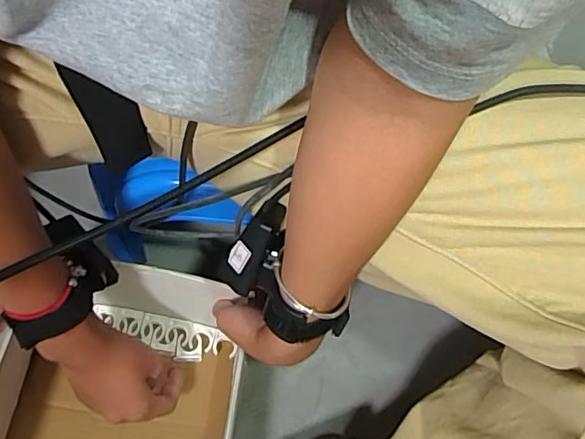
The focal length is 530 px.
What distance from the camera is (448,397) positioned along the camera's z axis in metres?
0.422

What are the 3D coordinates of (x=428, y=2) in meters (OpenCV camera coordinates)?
(0.047, -0.075, 0.184)

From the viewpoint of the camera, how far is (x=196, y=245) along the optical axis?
0.611 m

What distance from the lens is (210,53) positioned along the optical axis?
19.9cm

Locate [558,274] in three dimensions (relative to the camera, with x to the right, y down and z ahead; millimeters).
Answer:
(147, 30, 298)

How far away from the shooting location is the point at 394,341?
1.936 ft

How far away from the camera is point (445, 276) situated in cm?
32.6

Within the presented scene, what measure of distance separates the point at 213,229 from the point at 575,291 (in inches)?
11.84

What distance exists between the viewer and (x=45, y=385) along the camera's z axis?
1.705 feet

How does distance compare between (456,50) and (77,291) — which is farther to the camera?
(77,291)

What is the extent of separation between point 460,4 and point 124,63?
14.4cm

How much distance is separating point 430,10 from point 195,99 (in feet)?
0.324

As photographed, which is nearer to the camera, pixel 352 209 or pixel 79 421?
pixel 352 209

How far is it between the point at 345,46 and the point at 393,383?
0.433 metres

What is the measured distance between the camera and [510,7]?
17.4 cm

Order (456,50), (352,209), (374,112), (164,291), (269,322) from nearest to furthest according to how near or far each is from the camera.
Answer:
1. (456,50)
2. (374,112)
3. (352,209)
4. (269,322)
5. (164,291)

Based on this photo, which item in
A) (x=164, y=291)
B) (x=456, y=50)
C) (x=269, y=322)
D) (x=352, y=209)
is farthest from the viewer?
(x=164, y=291)

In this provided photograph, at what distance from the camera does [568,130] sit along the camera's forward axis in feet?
0.972

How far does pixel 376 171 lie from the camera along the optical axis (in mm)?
253

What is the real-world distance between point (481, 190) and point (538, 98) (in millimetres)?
60

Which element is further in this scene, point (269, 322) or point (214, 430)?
point (214, 430)

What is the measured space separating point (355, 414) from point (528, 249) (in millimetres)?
318

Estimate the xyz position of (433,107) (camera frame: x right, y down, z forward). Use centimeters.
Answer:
(5.9, -4.8, 22.5)
